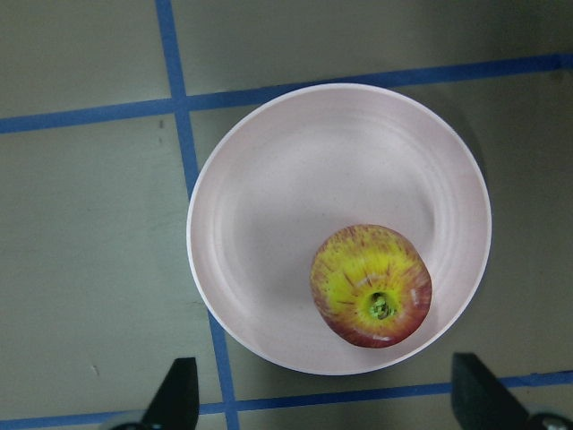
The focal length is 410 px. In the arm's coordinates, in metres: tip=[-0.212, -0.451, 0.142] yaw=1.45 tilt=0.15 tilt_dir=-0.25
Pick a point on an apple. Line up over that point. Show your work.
Apple: at (371, 282)
Going straight down, the gripper lands at: (311, 270)
Gap right in the image ≈ 0.032 m
Gap up in the image ≈ 0.003 m
Image right, in the arm's axes = (cos(yaw), sin(yaw)) = (cos(1.45), sin(1.45)) = (0.121, 0.993)
Image up, in the arm's axes = (-sin(yaw), cos(yaw)) = (-0.993, 0.121)
Move = gap right × image right + gap up × image up = 0.032 × (0.121, 0.993) + 0.003 × (-0.993, 0.121) = (0.001, 0.032) m
Target = tip + move = (-0.212, -0.451) + (0.001, 0.032) = (-0.211, -0.419) m
Distance to move = √(0.001² + 0.032²) = 0.032 m
Lined up already (within 0.02 m)? 0.032 ≥ 0.02, so no
